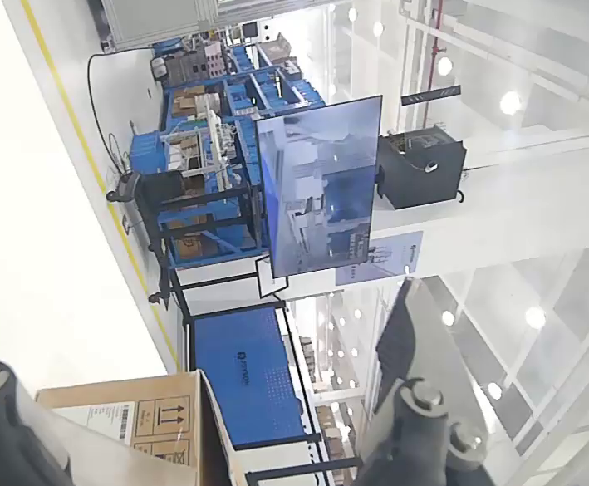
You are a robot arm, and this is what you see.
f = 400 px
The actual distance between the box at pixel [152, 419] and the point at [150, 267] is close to 3.17 metres.
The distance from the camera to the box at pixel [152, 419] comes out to 0.29 metres.
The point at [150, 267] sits 3.25 metres from the camera.
